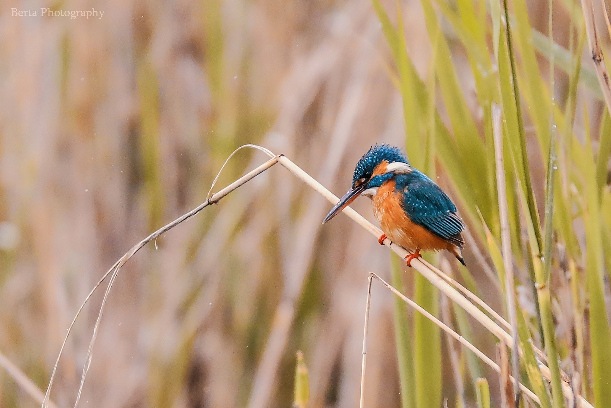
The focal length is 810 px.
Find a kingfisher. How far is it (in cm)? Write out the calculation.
Pixel: (404, 203)
Opposite edges: (357, 163), (464, 264)
Size in the image = sqrt((464 - 357)^2 + (264 - 163)^2) = 147 px
Real size: about 11.6 cm
Distance = focal length * real size / size in the image = 810 * 11.6 / 147 = 63.9 cm
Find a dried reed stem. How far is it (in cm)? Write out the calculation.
Pixel: (453, 334)
Opposite edges: (370, 272), (539, 399)
Size in the image = sqrt((539 - 370)^2 + (399 - 272)^2) = 211 px
Real size: about 14.4 cm
Distance = focal length * real size / size in the image = 810 * 14.4 / 211 = 55.3 cm
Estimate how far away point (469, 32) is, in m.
0.63
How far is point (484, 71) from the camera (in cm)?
62.5
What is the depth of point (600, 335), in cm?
54.9
